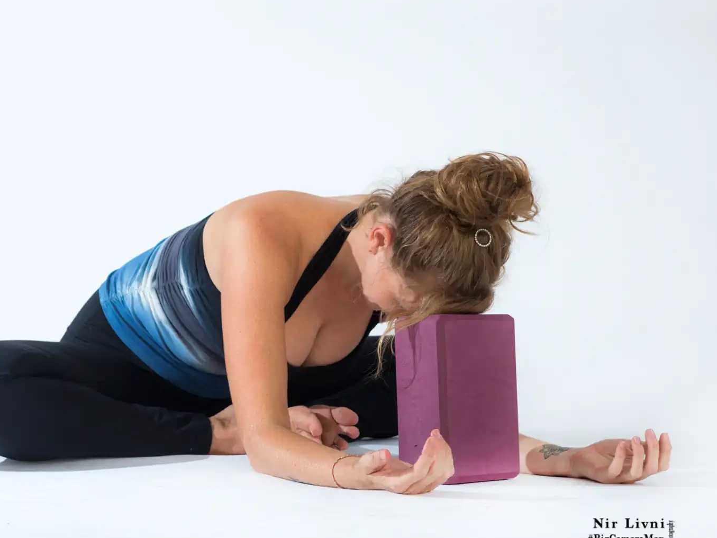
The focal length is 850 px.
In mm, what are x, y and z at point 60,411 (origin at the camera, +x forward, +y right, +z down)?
(1722, -611, 292)

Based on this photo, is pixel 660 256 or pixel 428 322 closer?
pixel 428 322

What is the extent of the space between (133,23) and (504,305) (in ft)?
6.47

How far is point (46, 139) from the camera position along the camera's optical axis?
3459 mm

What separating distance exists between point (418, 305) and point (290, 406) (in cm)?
58

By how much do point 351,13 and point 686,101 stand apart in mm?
1569

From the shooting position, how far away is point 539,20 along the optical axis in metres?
3.80

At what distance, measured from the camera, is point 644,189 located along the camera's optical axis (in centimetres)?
370

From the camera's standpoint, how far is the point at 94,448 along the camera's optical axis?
1808mm

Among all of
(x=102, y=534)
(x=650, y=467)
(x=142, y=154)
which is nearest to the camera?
(x=102, y=534)

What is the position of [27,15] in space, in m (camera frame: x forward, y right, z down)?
(3.54, -1.40, -1.07)

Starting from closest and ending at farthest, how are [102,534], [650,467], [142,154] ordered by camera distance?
[102,534] → [650,467] → [142,154]

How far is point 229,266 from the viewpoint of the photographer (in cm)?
158

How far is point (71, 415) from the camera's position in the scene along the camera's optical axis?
1736 mm

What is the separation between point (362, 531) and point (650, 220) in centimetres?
281

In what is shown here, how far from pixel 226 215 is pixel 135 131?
196 centimetres

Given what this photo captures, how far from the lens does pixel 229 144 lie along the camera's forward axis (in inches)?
139

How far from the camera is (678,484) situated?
61.2 inches

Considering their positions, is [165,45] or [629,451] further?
[165,45]

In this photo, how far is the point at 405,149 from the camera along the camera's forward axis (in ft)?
11.9

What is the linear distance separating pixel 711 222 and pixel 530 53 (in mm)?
1071

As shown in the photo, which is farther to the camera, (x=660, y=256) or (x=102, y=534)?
(x=660, y=256)

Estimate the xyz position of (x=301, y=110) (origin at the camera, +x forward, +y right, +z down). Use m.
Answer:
(3.62, -0.24, -0.68)
